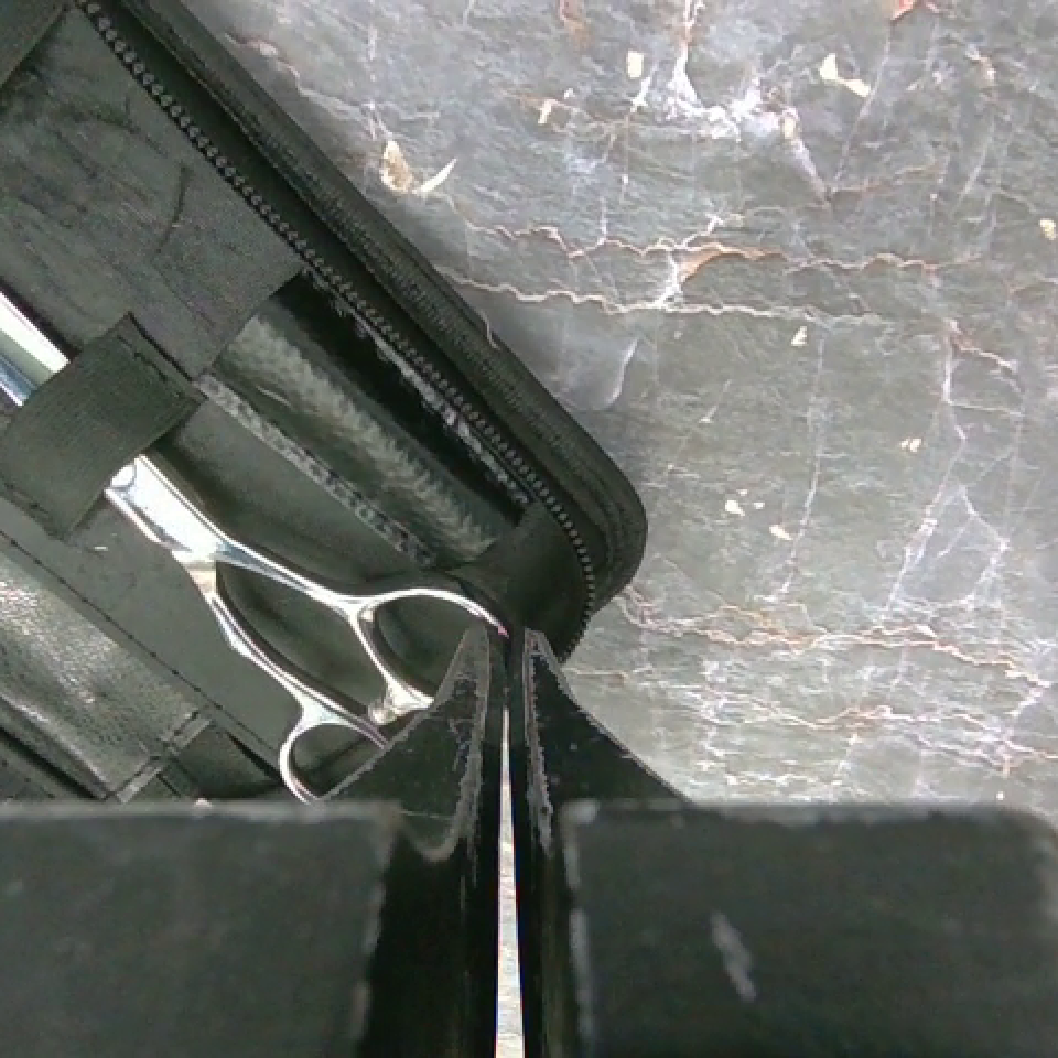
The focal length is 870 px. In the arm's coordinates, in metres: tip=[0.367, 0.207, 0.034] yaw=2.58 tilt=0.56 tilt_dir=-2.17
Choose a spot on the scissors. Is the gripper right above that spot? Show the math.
Scissors: at (190, 530)
Going straight down, the gripper lands at: (508, 613)
Error right in the picture ≈ -0.055 m
Error up in the picture ≈ 0.020 m
Picture right, in the arm's axes = (cos(yaw), sin(yaw)) = (cos(2.58), sin(2.58)) = (-0.846, 0.533)
Picture up, in the arm's axes = (-sin(yaw), cos(yaw)) = (-0.533, -0.846)
Move = error right × picture right + error up × picture up = -0.055 × (-0.846, 0.533) + 0.020 × (-0.533, -0.846) = (0.036, -0.046) m
New position = tip + move = (0.367, 0.207) + (0.036, -0.046) = (0.403, 0.161) m
Distance to move = √(0.036² + (-0.046)²) = 0.058 m
Lined up (within 0.02 m)? 0.058 ≥ 0.02, so no
